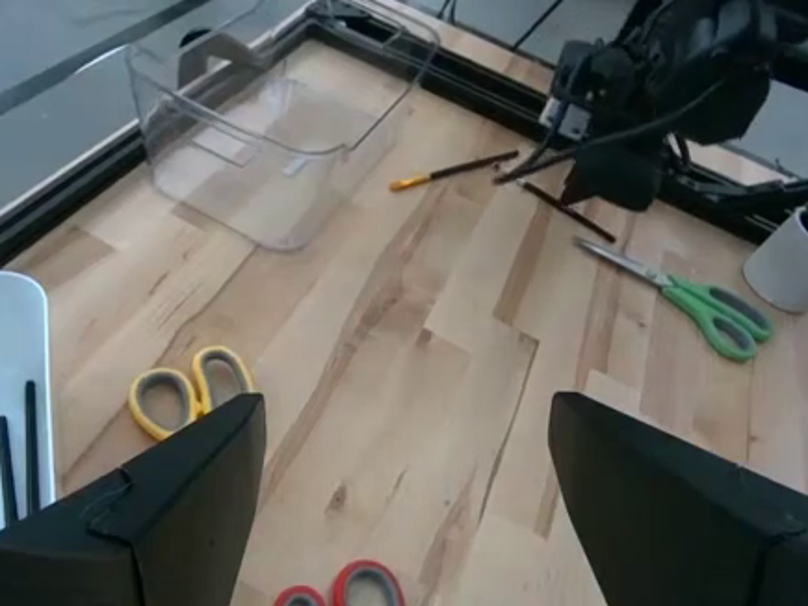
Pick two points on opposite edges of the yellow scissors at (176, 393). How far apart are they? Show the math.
Physical size ~ 7.4 cm
Edges: (132, 417), (240, 359)
Size in the image = sqrt((240 - 132)**2 + (417 - 359)**2) = 123 px
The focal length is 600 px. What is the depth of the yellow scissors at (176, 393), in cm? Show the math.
Distance from the camera = focal length * physical size / size in the image = 600 * 7.4 / 123 = 36.1 cm
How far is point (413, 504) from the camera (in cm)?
37.1
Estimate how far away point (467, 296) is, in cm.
49.4
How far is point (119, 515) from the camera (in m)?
0.062
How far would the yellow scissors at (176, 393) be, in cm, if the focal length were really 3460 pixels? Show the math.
Distance from the camera = focal length * physical size / size in the image = 3460 * 7.4 / 123 = 208.2 cm
